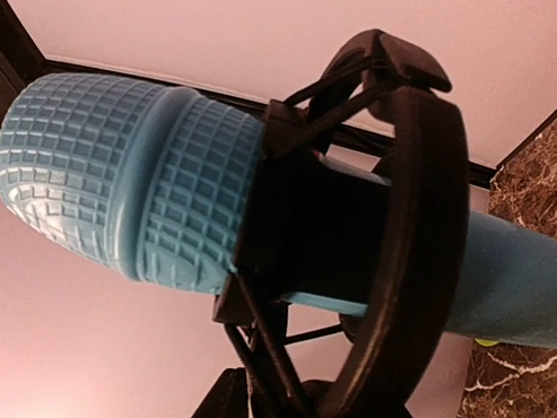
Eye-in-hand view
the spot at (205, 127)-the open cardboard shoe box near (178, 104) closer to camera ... no open cardboard shoe box visible
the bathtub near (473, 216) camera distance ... no bathtub visible
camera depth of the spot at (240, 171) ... 70 millimeters
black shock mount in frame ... yes
